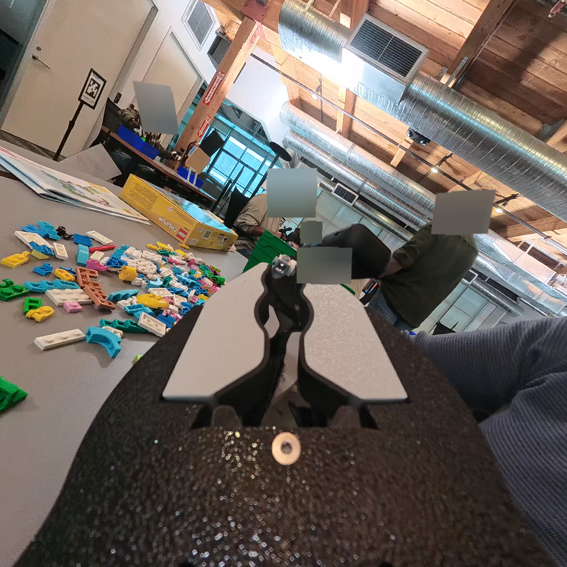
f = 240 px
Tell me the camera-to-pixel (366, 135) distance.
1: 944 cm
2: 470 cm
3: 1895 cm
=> 2
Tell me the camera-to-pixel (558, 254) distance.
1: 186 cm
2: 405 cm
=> 2
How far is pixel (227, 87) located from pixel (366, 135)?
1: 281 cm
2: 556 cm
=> 1
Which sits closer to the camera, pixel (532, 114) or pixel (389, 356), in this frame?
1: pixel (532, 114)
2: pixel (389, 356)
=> 2
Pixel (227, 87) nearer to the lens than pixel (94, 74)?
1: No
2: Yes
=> 1
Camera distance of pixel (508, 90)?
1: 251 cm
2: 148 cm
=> 1
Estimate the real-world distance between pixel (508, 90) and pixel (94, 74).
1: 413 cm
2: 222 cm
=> 1
